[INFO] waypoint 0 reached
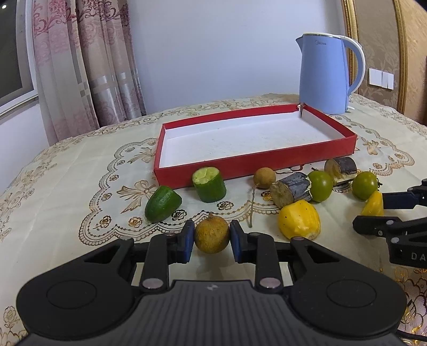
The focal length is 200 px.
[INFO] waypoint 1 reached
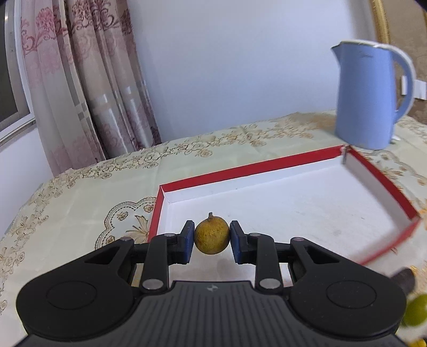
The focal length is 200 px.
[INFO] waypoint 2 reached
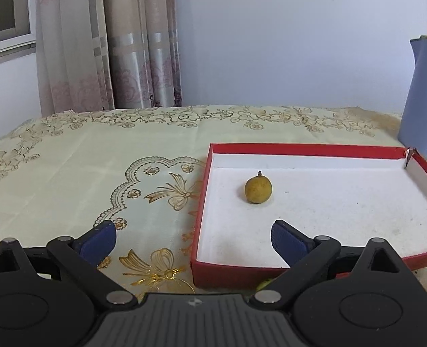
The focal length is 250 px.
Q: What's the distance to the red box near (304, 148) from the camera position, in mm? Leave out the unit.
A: 323
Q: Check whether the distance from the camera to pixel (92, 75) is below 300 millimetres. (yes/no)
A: no
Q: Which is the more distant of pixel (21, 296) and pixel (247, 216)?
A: pixel (247, 216)
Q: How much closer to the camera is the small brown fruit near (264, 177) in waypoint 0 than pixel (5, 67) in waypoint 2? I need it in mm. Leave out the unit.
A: 352
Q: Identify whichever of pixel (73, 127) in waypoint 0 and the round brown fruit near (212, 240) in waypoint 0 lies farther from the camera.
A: pixel (73, 127) in waypoint 0
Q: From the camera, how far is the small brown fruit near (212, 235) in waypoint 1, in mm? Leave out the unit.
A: 134
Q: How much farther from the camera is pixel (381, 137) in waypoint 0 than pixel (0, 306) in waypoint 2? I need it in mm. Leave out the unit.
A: 287
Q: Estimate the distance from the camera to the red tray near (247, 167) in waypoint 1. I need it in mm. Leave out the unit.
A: 296
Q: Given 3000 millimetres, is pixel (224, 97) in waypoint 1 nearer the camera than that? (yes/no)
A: yes
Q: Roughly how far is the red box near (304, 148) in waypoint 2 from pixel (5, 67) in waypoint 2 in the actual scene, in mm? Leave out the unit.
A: 923
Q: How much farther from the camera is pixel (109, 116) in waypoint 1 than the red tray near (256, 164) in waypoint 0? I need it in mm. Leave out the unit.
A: 485
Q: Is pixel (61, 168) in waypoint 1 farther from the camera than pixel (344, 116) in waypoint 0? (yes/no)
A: yes
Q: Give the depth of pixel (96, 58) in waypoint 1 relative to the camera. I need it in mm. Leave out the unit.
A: 614
